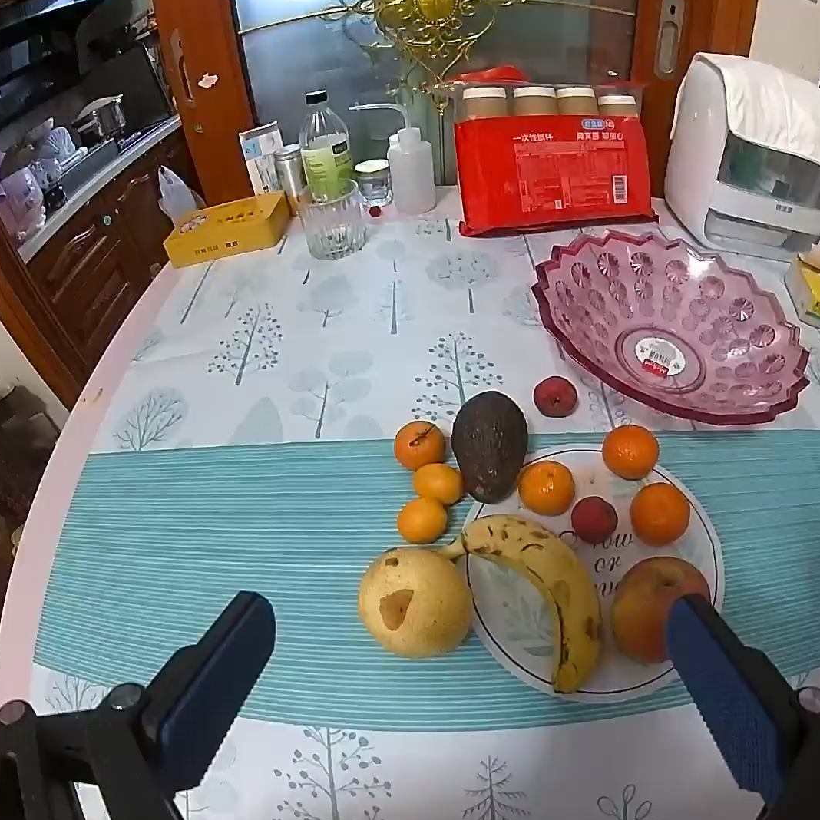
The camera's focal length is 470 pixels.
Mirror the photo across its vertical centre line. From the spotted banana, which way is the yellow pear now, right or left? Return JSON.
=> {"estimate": "right"}
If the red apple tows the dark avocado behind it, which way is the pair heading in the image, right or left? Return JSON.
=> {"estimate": "right"}
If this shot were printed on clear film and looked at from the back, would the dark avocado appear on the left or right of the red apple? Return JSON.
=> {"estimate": "right"}
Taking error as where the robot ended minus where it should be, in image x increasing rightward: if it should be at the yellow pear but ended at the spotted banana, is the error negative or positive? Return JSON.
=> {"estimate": "positive"}
